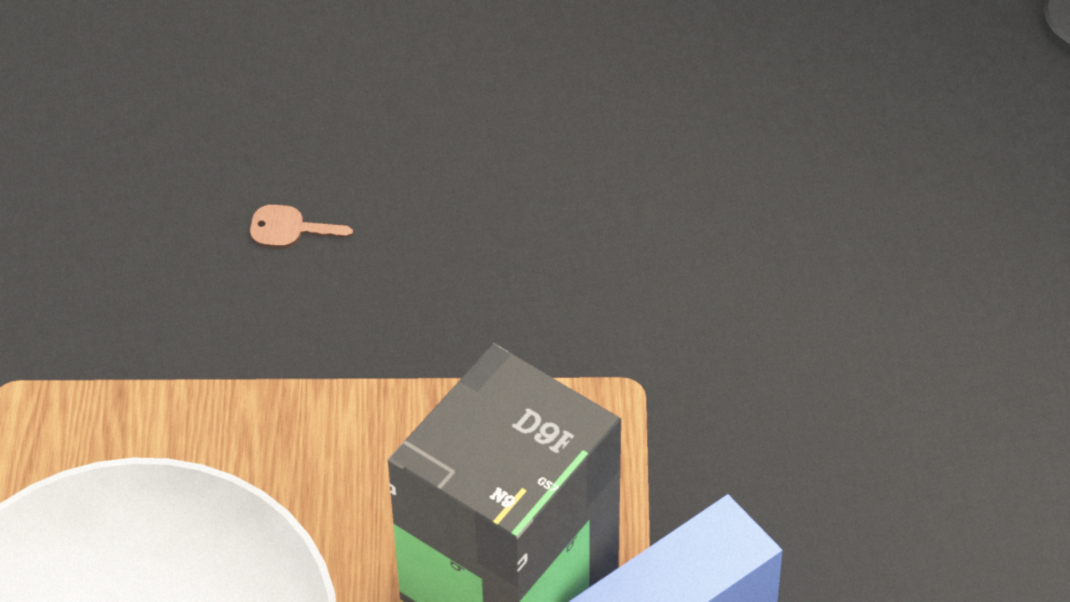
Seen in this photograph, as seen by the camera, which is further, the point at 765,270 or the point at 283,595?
the point at 765,270

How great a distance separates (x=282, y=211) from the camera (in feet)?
4.880

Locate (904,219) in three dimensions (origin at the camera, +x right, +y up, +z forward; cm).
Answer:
(17.6, 3.9, 148.4)

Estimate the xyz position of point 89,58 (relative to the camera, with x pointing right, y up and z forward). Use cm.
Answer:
(-22.2, 12.1, 155.1)

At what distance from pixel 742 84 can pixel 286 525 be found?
13.85 inches

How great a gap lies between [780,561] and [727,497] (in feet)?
0.116

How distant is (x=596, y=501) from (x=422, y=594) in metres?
0.090

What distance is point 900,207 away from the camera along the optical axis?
1.488 meters

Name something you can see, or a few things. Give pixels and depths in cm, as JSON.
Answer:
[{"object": "key", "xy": [287, 227], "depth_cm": 148.2}]

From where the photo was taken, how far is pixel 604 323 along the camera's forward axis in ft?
4.755

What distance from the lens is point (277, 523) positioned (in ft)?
4.406

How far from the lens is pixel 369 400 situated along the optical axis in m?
1.424

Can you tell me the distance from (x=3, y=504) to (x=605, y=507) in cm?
26.4

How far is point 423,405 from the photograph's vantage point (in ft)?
4.665

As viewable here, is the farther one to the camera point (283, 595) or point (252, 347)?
point (252, 347)

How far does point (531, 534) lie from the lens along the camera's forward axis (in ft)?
4.055

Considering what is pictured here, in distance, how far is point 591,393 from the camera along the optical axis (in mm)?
1425
